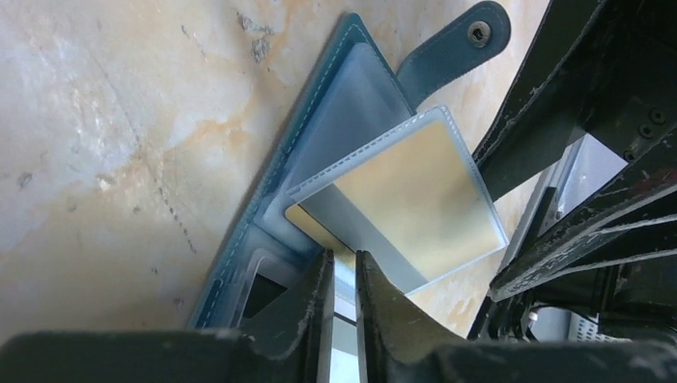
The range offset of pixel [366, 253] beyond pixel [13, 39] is 6.2 centimeters.
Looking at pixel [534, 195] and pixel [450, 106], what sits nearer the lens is pixel [450, 106].
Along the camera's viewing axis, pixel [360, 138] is 15.4 centimeters out.
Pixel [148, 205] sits 10.1 centimeters from the camera.
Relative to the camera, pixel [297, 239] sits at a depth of 13.7 centimeters.
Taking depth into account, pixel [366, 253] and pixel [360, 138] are 4.3 centimeters apart.
